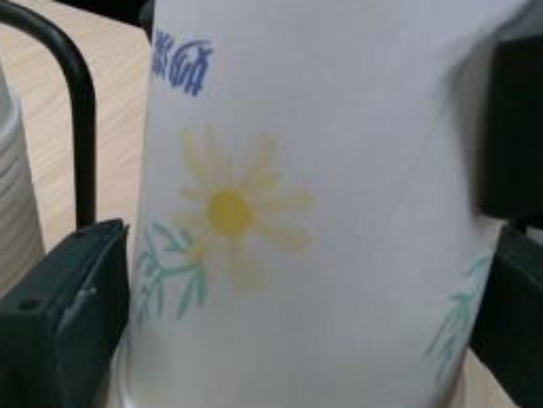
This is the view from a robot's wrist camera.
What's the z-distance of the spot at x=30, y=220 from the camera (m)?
It's 0.131 m away.
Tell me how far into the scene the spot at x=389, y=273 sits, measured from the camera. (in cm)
Roughly 5.6 cm.
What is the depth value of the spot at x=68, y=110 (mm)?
Looks like 342 mm.
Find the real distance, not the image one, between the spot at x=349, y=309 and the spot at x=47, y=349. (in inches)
About 1.6 in.
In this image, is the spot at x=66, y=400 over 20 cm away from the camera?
nope
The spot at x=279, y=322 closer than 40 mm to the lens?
nope
